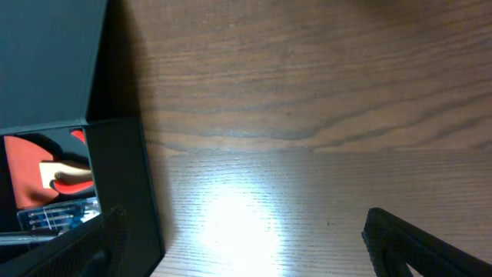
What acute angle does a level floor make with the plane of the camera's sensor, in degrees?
14
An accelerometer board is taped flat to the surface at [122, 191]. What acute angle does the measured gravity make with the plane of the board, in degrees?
1
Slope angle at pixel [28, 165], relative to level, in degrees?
3
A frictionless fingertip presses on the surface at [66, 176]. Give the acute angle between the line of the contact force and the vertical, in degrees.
4
